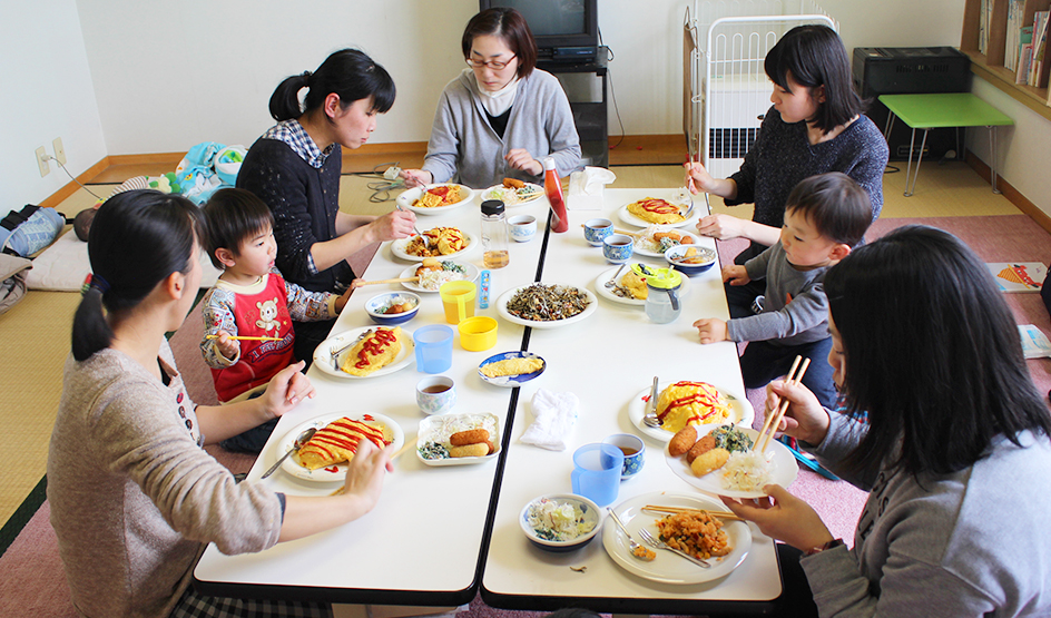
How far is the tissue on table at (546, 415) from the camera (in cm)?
142.3
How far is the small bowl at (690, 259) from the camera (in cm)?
209.4
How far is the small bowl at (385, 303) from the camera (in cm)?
193.1
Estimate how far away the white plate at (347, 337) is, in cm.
171.0
